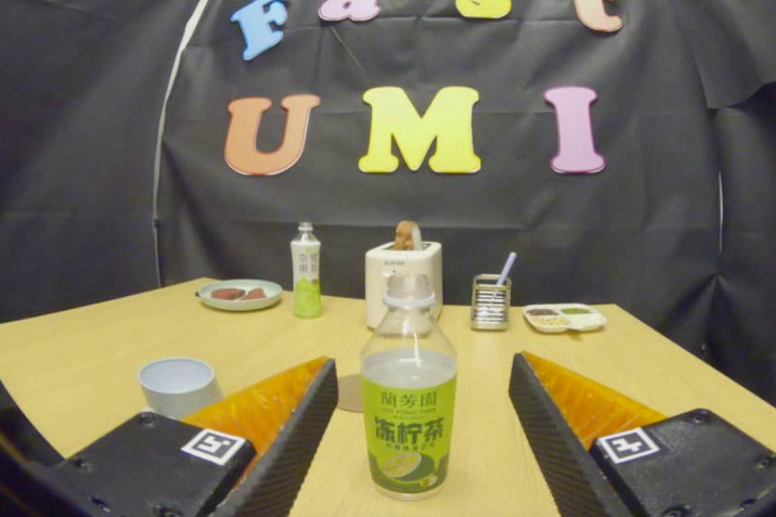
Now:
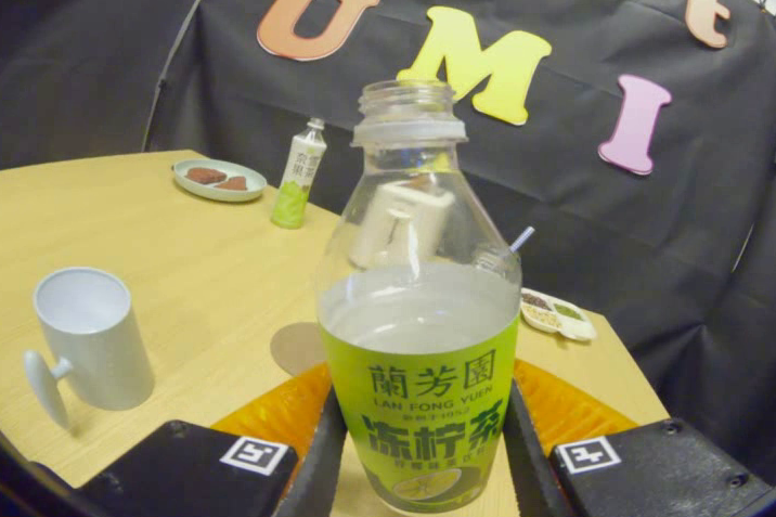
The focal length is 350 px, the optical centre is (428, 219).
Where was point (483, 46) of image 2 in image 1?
[420, 112]
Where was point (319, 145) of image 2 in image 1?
[314, 244]
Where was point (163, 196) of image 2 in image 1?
[197, 316]
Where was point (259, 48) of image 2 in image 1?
[232, 171]
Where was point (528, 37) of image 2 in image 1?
[455, 90]
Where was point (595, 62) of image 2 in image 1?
[519, 90]
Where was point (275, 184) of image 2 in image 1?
[289, 287]
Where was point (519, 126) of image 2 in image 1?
[476, 172]
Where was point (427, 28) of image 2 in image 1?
[368, 113]
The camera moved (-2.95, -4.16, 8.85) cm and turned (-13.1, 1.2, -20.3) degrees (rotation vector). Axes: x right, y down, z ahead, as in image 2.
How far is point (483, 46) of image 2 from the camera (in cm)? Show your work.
Match in image 1: (420, 112)
Lens distortion: too large to triangulate
Depth ≈ 77.3 cm
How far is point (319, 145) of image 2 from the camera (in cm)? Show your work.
Match in image 1: (314, 244)
Lens distortion: too large to triangulate
Depth ≈ 58.3 cm
